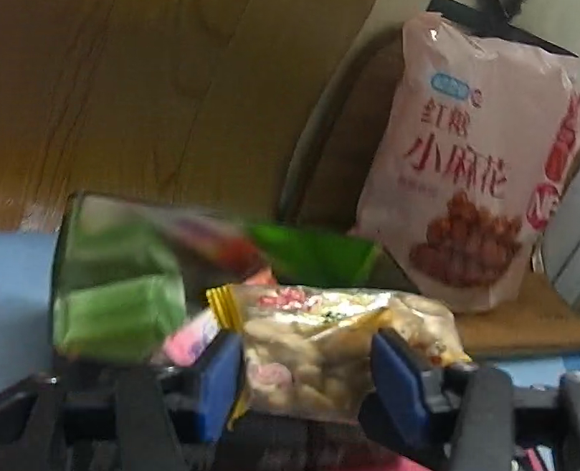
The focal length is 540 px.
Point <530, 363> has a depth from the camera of forty-five centimetres.
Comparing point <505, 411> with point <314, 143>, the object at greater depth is point <314, 143>.
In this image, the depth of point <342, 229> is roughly forty-eight centimetres.
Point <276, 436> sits twenty-four centimetres from the camera.
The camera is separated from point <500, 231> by forty-three centimetres.
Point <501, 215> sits forty-three centimetres from the camera.
